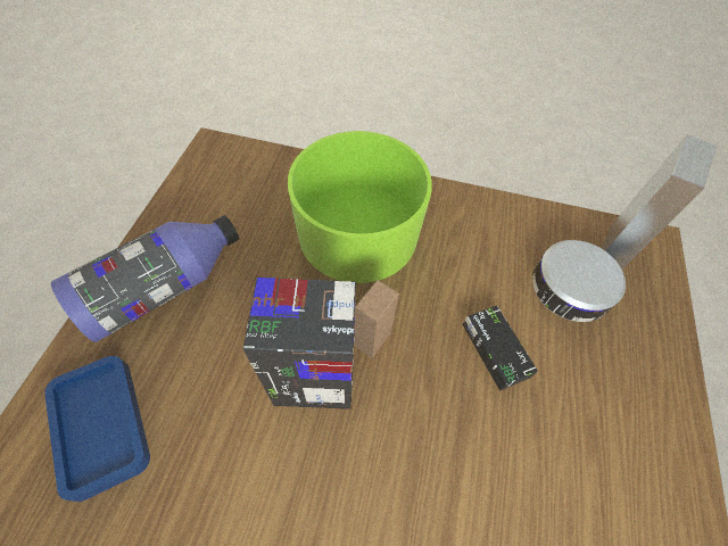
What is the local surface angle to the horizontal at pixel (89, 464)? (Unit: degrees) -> 0°
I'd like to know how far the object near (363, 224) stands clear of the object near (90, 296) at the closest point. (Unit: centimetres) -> 6 cm
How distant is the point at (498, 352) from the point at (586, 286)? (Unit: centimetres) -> 12 cm
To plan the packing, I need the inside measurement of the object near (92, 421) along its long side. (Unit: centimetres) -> 10 cm
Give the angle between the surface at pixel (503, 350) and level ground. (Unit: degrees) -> 0°
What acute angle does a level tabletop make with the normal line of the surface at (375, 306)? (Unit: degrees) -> 90°
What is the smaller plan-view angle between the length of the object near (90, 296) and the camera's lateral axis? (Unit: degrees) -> 39°
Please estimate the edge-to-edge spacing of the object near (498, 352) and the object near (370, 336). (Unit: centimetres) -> 7 cm
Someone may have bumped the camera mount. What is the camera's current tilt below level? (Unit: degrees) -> 58°
